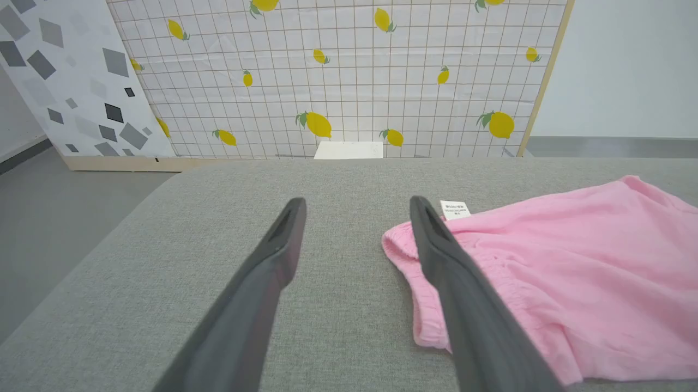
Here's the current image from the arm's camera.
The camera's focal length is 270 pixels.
Question: Find the distance between the lemon-patterned panel at pixel [338, 76] and the camera. I need it in cm. No need to be exact. Use a full sentence.
Answer: Seen from the camera, the lemon-patterned panel at pixel [338, 76] lies at a depth of 80 centimetres.

Question: Compute the depth of the grey-patterned panel at pixel [71, 76] in camera coordinates. I need it in cm. No need to be exact. Use a full sentence.
Answer: The distance between the lens and the grey-patterned panel at pixel [71, 76] is 86 centimetres.

Question: Checking: how far is the surface at [66, 143] from my camera right now? I need it in cm. No need to be exact. Use a full sentence.
Answer: The distance between the lens and the surface at [66, 143] is 103 centimetres.

Question: Of the surface at [317, 20] and the surface at [391, 375], which is a longer way from the camera? Use a full sentence.
Answer: Between the surface at [391, 375] and the surface at [317, 20], the one that lies farther from the camera is the surface at [317, 20].

Question: Which of the surface at [73, 250] and the surface at [156, 267] is at the greater distance from the camera? Use a full sentence.
Answer: Comparing the surface at [73, 250] with the surface at [156, 267], the object at greater depth is the surface at [73, 250].

Question: Estimate the distance that separates the lemon-patterned panel at pixel [338, 76] and the grey-patterned panel at pixel [71, 76]. I need it in cm. No need to be exact. Use a full sentence.
Answer: The 3D distance between the lemon-patterned panel at pixel [338, 76] and the grey-patterned panel at pixel [71, 76] comes to 90 centimetres.

Question: Tell me how far into the scene the surface at [483, 33] sits, measured from the camera. I need it in cm. No need to be exact. Use a full sentence.
Answer: From the viewpoint of this photo, the surface at [483, 33] is 70 centimetres away.

